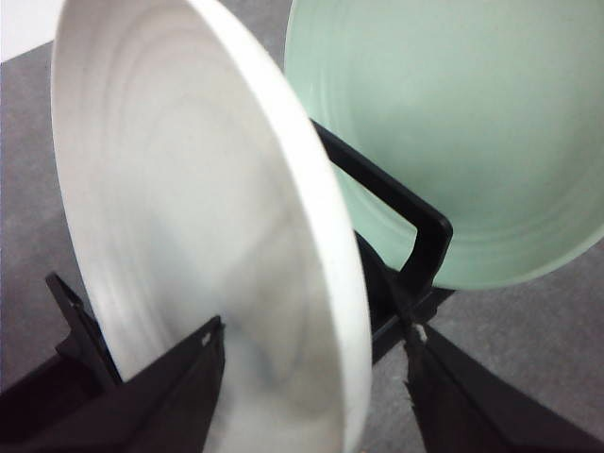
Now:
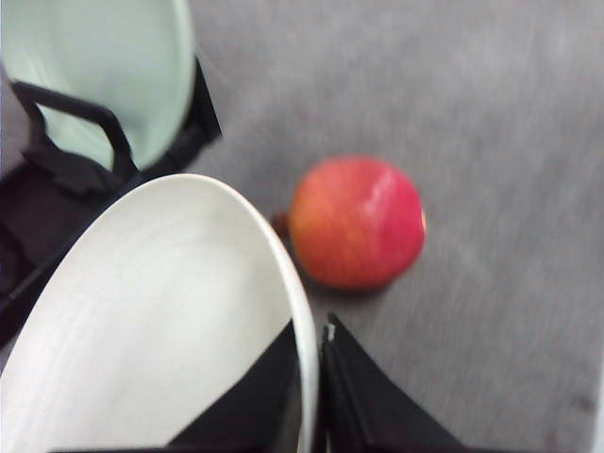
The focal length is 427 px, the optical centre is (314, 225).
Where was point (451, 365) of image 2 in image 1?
out of view
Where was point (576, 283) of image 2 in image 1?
out of view
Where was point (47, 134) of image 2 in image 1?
hidden
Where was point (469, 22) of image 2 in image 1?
out of view
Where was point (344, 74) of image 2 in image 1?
out of view
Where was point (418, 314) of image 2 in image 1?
out of view
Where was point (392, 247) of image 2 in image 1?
out of view
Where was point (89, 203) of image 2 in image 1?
hidden
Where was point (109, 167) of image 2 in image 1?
[393, 267]
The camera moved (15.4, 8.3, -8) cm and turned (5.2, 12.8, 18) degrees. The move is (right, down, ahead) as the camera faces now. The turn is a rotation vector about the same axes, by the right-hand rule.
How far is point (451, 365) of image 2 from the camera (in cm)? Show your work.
Match in image 1: out of view, so can't triangulate
Estimated depth ≈ 23.4 cm
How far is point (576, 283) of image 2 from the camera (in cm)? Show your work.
Match in image 1: out of view, so can't triangulate
Estimated depth ≈ 25.8 cm
